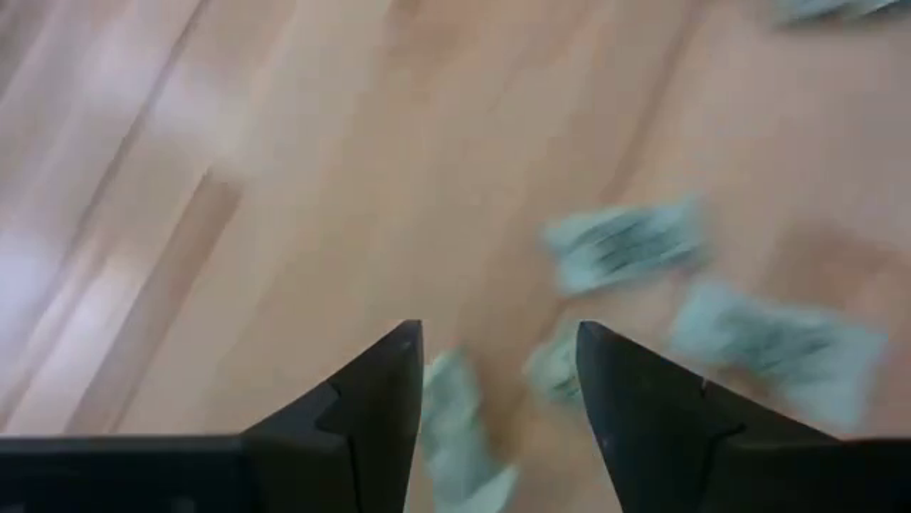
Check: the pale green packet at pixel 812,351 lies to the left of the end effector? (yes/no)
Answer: no
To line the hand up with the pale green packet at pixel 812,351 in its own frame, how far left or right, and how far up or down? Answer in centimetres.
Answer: right: 10.4 and down: 2.3
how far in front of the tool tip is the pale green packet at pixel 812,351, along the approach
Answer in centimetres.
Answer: 3.2
